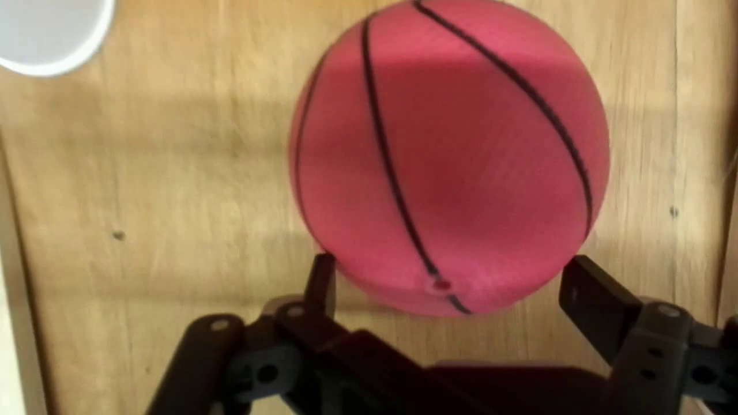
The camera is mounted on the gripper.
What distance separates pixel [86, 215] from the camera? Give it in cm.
23.8 centimeters
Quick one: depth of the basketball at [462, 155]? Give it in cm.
12.0 centimeters
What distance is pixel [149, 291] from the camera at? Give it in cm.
23.9 centimeters
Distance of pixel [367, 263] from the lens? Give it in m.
0.137 meters
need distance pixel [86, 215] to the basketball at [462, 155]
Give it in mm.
221 millimeters
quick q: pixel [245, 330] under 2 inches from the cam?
no
